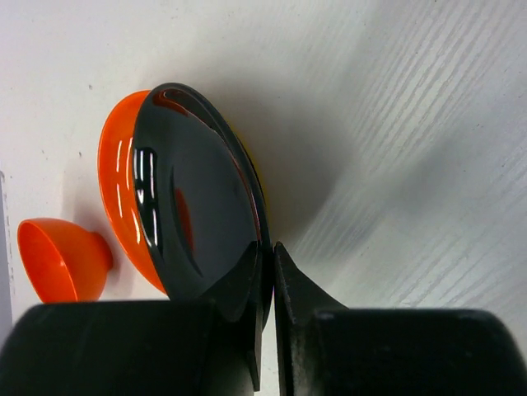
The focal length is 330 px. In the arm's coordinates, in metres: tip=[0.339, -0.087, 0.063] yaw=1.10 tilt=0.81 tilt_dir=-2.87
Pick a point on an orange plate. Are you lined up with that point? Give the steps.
Orange plate: at (116, 156)
Where the gripper would land if it went straight down: (269, 240)
Error right in the picture ≈ -0.149 m
Error up in the picture ≈ 0.023 m
Picture right, in the arm's axes = (cos(yaw), sin(yaw)) = (cos(1.10), sin(1.10)) = (0.454, 0.891)
Picture up, in the arm's axes = (-sin(yaw), cos(yaw)) = (-0.891, 0.454)
Move = error right * picture right + error up * picture up = -0.149 * (0.454, 0.891) + 0.023 * (-0.891, 0.454) = (-0.088, -0.122) m
New position = tip + move = (0.339, -0.087) + (-0.088, -0.122) = (0.251, -0.209) m
Distance to move = sqrt((-0.088)^2 + (-0.122)^2) = 0.150 m
Lined up (within 0.02 m)? 0.150 >= 0.02, so no
